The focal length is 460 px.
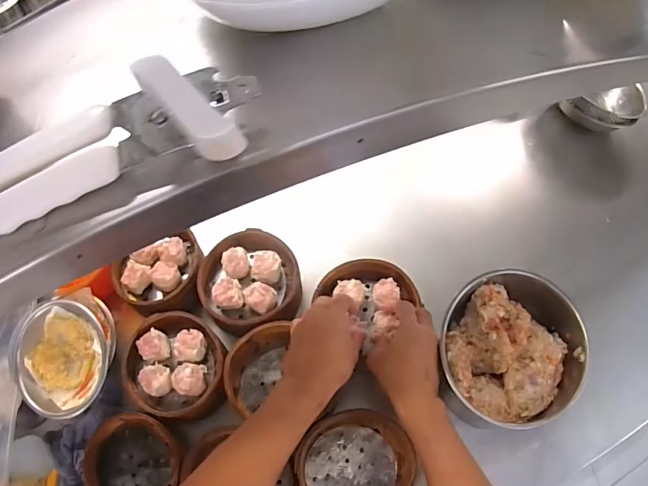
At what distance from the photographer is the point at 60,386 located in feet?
1.754

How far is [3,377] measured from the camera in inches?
20.42

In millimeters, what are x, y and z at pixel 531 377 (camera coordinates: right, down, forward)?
(266, 159, 522)

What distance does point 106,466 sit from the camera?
1.842 ft

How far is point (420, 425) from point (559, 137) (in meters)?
0.661

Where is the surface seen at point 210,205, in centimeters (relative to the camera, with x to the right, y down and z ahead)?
(-6.3, -2.1, 25.0)

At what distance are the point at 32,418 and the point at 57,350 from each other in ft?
0.450

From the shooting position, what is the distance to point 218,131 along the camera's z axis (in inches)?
7.51

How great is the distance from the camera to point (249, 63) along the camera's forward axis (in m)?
0.276

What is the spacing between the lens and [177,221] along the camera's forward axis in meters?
0.251

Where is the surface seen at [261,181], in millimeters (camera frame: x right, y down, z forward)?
(-33, -34, 250)

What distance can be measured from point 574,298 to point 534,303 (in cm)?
8.4

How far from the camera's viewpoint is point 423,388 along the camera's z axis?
0.470 meters

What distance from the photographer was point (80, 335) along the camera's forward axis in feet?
1.828

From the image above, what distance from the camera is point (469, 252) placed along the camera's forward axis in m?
0.733
